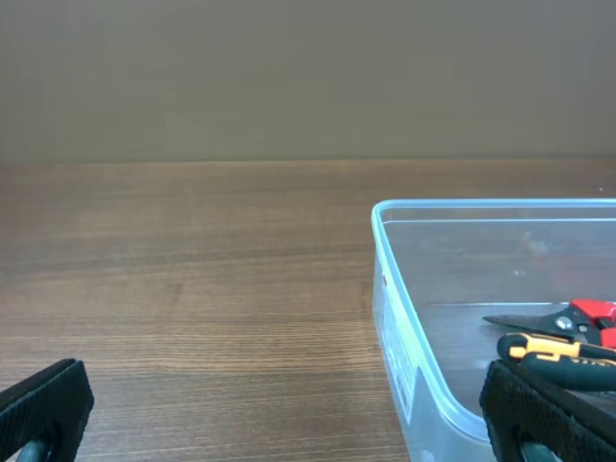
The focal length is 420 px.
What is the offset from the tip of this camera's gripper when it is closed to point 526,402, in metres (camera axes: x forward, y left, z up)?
(-0.015, -0.046, 0.001)

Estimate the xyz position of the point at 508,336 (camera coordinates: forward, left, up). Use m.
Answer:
(0.299, -0.142, -0.075)

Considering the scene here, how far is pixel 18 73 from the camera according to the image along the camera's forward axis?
0.54 m

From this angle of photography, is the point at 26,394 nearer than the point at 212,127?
Yes

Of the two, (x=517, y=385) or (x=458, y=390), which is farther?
(x=458, y=390)

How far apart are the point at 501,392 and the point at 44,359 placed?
0.32m

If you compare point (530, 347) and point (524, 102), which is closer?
point (530, 347)

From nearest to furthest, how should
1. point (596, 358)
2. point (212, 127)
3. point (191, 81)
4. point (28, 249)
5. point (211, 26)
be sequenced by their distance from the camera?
point (596, 358) → point (28, 249) → point (211, 26) → point (191, 81) → point (212, 127)

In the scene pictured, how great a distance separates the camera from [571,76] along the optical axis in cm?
59.3

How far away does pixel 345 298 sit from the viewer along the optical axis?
0.37m

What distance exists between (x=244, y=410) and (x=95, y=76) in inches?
19.34

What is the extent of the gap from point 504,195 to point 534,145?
0.543 feet

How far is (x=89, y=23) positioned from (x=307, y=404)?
524 mm

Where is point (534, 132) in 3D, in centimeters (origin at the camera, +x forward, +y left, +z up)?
(63.5, -33.8, 14.7)

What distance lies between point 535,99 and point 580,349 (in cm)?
44.6

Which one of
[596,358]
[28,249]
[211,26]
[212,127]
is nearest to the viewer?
[596,358]

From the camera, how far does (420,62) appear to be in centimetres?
56.8

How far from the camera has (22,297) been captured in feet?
1.17

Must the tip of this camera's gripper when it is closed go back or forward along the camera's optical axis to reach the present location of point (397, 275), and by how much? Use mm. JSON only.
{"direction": "forward", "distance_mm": 143}

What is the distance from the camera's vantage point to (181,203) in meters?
0.51

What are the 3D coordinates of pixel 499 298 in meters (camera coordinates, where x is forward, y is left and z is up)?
(0.361, -0.163, -0.058)

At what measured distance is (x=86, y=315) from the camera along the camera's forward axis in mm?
340

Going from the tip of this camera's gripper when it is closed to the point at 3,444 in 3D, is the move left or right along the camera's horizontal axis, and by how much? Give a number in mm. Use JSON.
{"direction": "left", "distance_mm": 45}

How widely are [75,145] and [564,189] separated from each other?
2.249 ft

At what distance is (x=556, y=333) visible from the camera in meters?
0.32

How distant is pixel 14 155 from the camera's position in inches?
23.50

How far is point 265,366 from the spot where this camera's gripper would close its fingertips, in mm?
219
